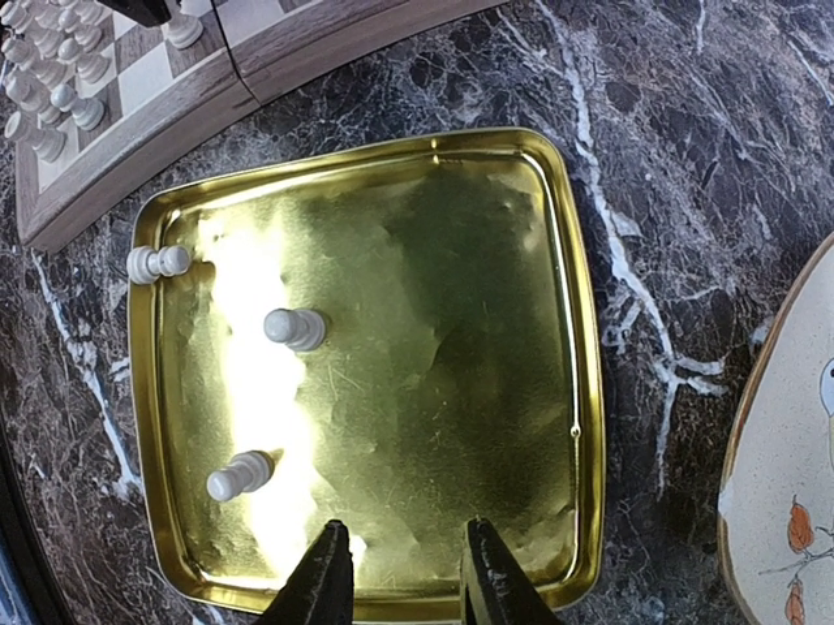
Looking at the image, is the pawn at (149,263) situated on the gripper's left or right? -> left
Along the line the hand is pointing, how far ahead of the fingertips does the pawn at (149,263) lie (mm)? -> 91
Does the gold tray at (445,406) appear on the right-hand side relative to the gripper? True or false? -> True
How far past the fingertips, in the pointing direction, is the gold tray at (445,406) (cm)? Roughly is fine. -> 6
